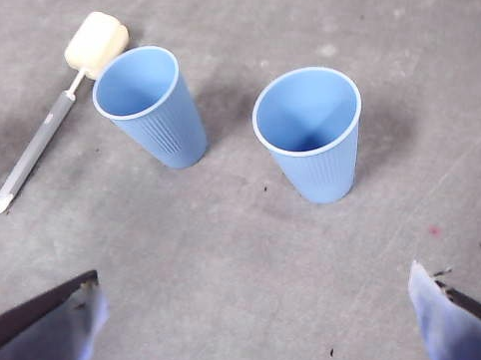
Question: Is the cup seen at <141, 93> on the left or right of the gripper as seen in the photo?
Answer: Left for the cup seen at <141, 93>.

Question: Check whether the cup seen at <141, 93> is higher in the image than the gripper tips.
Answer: Yes.

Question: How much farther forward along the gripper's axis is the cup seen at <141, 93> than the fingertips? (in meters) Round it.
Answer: Around 0.34 m forward.

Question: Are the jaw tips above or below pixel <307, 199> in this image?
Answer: The jaw tips appear below pixel <307, 199> in the image.

